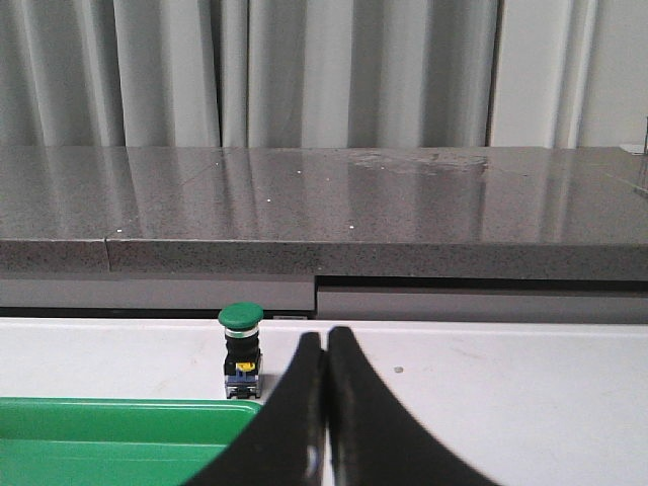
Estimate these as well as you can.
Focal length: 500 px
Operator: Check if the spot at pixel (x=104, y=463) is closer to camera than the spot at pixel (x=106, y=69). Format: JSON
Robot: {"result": true}
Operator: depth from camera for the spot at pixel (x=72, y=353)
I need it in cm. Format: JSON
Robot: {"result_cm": 51.0}
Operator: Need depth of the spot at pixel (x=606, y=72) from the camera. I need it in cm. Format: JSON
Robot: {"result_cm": 102.9}
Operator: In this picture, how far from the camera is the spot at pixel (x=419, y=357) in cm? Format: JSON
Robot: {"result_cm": 49.8}
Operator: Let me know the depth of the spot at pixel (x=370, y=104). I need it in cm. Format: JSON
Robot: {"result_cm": 112.6}
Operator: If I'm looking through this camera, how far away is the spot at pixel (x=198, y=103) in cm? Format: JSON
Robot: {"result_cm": 110.0}
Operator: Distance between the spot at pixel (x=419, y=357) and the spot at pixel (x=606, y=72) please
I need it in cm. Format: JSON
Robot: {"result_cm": 85.0}
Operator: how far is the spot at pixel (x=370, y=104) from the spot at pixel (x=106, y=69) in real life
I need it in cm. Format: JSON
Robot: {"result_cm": 58.2}
